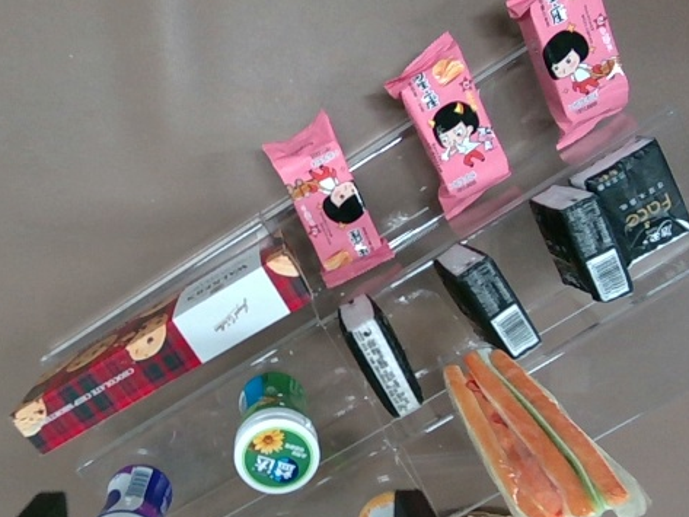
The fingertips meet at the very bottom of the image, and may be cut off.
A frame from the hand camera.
Operator: How much reach is still needed along the approach axis to get level with the sandwich at (539, 440)?
Robot: 14.6 centimetres
Operator: lateral delta fingertips to the sandwich at (539, 440)
Robot: right: 15.5 centimetres
